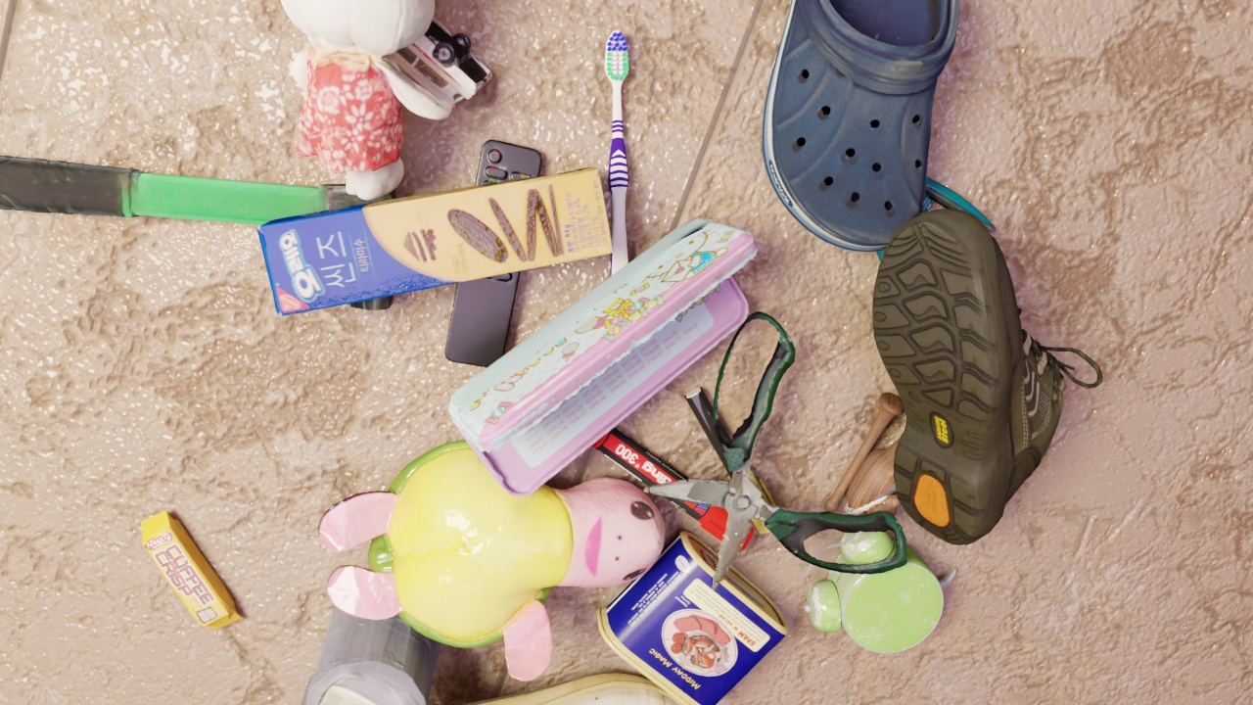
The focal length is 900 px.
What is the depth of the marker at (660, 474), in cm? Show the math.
Opposite edges: (603, 436), (749, 544)
True size across the line of sight ≈ 13.4 cm
Size in the image = sqrt((749 - 603)^2 + (544 - 436)^2) = 182 px
Depth = focal length * true size / size in the image = 900 * 13.4 / 182 = 66.3 cm
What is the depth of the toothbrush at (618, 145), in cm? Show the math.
Opposite edges: (616, 31), (616, 272)
True size across the line of sight ≈ 16.1 cm
Size in the image = 272 - 31 = 241 px
Depth = focal length * true size / size in the image = 900 * 16.1 / 241 = 60.1 cm
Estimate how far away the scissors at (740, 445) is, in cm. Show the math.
Opposite edges: (749, 314), (897, 568)
True size across the line of sight ≈ 20.6 cm
Size in the image = sqrt((897 - 749)^2 + (568 - 314)^2) = 294 px
Depth = focal length * true size / size in the image = 900 * 20.6 / 294 = 63.1 cm
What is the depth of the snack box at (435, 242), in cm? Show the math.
Opposite edges: (267, 269), (607, 209)
True size across the line of sight ≈ 21.4 cm
Size in the image = sqrt((607 - 267)^2 + (269 - 209)^2) = 345 px
Depth = focal length * true size / size in the image = 900 * 21.4 / 345 = 55.8 cm
